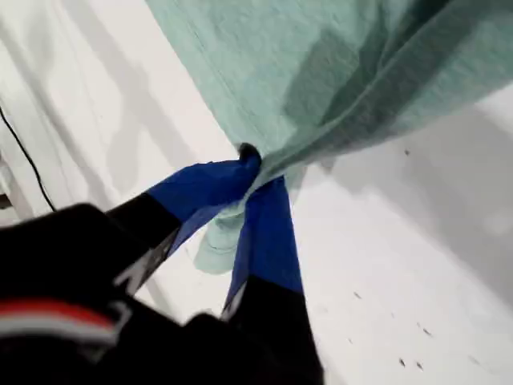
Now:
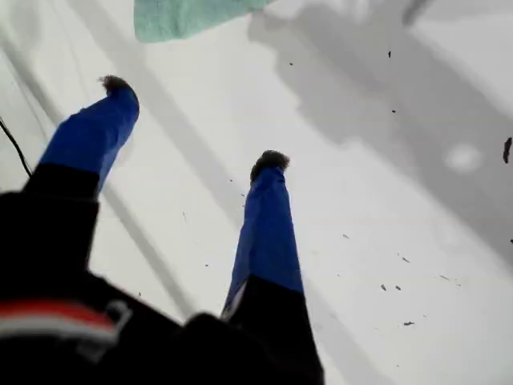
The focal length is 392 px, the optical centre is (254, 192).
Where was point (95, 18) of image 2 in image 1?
[108, 56]
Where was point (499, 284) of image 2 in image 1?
out of view
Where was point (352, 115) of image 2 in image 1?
[358, 172]
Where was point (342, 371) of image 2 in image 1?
out of view
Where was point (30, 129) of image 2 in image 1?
[49, 157]
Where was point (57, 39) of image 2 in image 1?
[74, 74]
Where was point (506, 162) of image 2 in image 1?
out of view
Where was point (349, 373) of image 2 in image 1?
out of view
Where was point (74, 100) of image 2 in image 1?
[88, 133]
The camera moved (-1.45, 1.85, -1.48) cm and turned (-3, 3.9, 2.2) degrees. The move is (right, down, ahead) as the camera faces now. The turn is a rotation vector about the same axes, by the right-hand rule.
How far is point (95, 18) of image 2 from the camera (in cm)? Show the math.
Same point in image 1: (108, 56)
Lens distortion: small
Corrected for the turn = (108, 56) rotated by (3, -3.9, -2.2) degrees = (68, 35)
Disparity in x = 68 - 95 = -27 px
Pixels from centre = 68 - 254 = -186 px
Depth = (focal length * move right - pixels from centre * move ahead) / disparity = (392 * (-1.45) - (-186) * (-1.48)) / (-27) = (-568.4 - 275.28) / (-27) = -843.68 / (-27) = 31.2 cm
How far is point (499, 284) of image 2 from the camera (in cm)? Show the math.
Same point in image 1: out of view, so can't triangulate
Depth: about 19.8 cm
